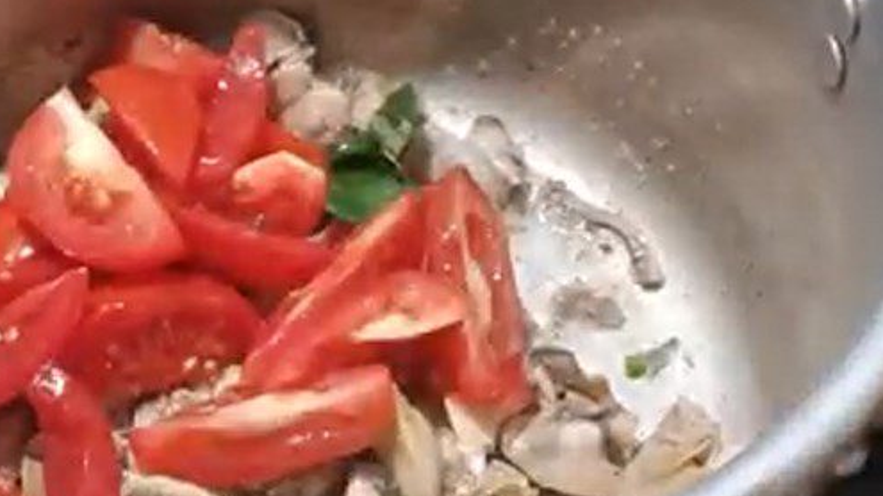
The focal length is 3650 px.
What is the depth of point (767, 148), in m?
0.712
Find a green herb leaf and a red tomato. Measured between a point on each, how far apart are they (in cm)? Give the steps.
Green herb leaf: pixel (373, 157), depth ≈ 74.3 cm
Red tomato: pixel (272, 432), depth ≈ 67.2 cm
Offset across the image ≈ 5.5 cm
Depth offset = 74.3 - 67.2 = 7.1 cm
Straight-line distance = √(offset across the image² + depth offset²) = √(5.5² + 7.1²) = 9.0 cm
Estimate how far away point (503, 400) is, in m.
0.702
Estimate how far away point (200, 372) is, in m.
0.713
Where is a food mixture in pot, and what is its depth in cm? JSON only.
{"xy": [216, 341], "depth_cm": 71.1}
